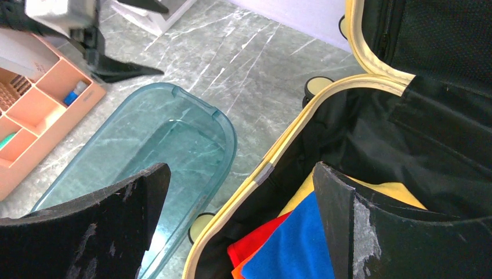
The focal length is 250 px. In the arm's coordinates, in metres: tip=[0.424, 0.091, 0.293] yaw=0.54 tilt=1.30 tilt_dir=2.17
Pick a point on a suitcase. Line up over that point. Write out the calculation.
Suitcase: at (278, 154)
Where the gripper would land: (282, 216)
Gap right in the picture ~ 0.004 m
Gap up in the picture ~ 0.071 m
Picture right, in the arm's axes = (cos(yaw), sin(yaw)) = (cos(0.54), sin(0.54)) = (0.858, 0.514)
Picture up, in the arm's axes = (-sin(yaw), cos(yaw)) = (-0.514, 0.858)
Move = gap right * picture right + gap up * picture up = 0.004 * (0.858, 0.514) + 0.071 * (-0.514, 0.858) = (-0.033, 0.063) m
Goal = tip + move = (0.424, 0.091) + (-0.033, 0.063) = (0.391, 0.154) m
Distance to move = sqrt((-0.033)**2 + 0.063**2) = 0.071 m
Lined up to begin with (within 0.02 m)? 0.071 >= 0.02, so no
